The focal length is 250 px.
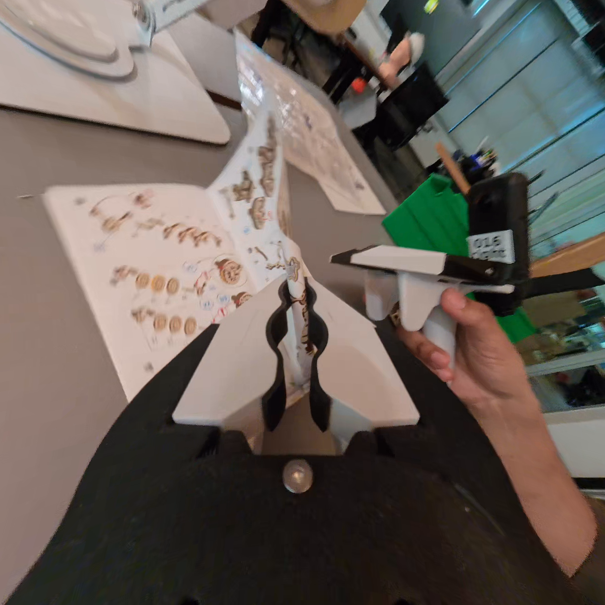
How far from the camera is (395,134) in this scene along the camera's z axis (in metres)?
2.787

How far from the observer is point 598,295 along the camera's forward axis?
4.719 metres

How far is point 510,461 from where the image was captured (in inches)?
9.32

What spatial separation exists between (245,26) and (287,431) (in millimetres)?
3583

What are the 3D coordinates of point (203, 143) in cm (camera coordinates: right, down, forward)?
(-9.3, -14.9, 23.9)

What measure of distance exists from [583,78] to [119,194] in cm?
773.3

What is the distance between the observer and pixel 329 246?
303mm

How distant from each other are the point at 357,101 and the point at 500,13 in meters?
4.635

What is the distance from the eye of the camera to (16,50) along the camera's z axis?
0.156 meters

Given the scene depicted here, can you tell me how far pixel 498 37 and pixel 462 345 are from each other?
7826mm

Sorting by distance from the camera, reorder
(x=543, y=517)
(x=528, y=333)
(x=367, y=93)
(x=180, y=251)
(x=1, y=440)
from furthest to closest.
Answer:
(x=367, y=93), (x=528, y=333), (x=543, y=517), (x=180, y=251), (x=1, y=440)

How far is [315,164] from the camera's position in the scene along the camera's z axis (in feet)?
1.254

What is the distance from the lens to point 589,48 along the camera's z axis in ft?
12.810

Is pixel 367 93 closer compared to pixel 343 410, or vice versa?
pixel 343 410

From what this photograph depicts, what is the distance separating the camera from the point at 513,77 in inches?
195.64

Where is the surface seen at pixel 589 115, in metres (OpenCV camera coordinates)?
(5.186, -3.391, 4.610)

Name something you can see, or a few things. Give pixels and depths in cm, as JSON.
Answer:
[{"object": "grey table", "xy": [64, 156], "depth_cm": 15.1}, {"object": "booklet", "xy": [169, 262], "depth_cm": 16.5}]

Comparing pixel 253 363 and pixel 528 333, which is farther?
pixel 528 333
